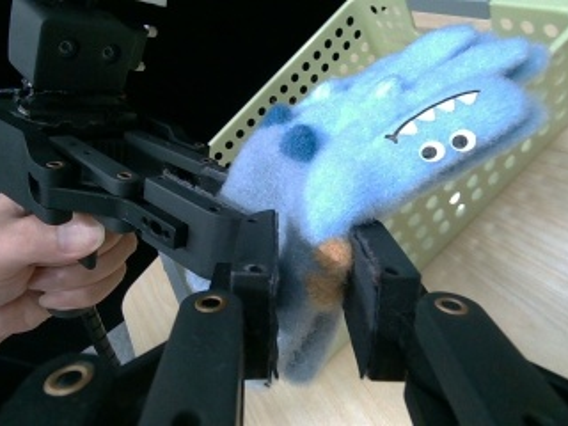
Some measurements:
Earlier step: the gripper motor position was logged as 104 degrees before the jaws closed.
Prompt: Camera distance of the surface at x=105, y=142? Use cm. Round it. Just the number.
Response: 16

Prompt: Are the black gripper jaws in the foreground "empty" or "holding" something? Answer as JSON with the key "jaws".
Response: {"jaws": "holding"}

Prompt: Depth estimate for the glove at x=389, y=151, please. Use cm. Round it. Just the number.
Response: 9

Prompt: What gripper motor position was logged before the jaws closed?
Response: The logged gripper motor position was 104 degrees.

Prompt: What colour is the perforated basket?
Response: Light yellowish green

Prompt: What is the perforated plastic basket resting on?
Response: A wooden table

